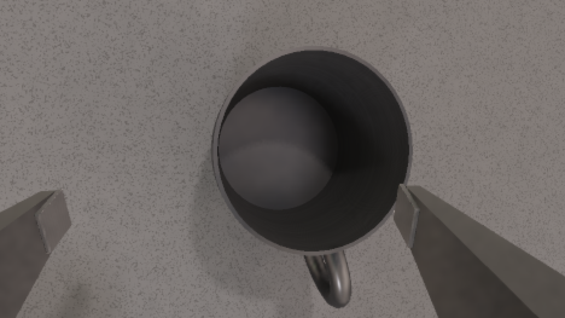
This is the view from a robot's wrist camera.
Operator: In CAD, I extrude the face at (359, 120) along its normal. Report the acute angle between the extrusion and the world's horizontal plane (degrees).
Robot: 6
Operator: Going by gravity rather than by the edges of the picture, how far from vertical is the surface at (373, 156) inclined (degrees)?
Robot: 5
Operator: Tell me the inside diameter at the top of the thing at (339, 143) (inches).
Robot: 3
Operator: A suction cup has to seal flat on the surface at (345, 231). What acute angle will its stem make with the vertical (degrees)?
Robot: 88
